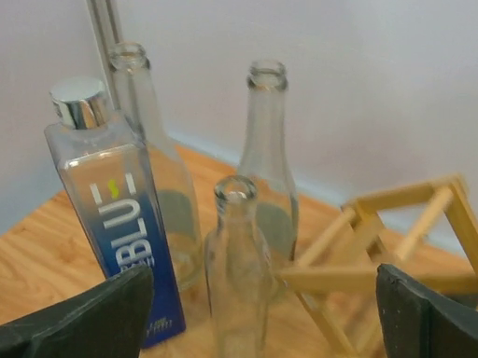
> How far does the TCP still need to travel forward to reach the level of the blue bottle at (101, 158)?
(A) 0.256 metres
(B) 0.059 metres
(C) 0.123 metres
(C) 0.123 metres
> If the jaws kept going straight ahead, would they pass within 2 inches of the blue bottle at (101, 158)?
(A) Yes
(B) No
(B) No
